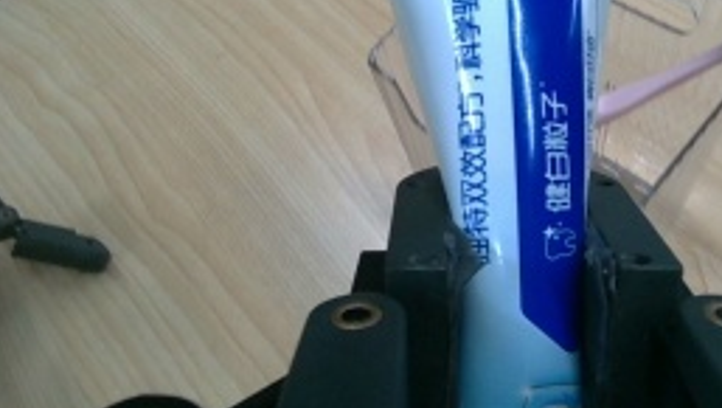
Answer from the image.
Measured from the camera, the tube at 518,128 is 7.7cm away.
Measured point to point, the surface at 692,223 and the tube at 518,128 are 23.1cm apart.
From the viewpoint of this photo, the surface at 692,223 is 26.5cm away.
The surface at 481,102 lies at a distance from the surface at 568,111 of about 1.1cm.
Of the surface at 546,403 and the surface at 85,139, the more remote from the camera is the surface at 85,139.
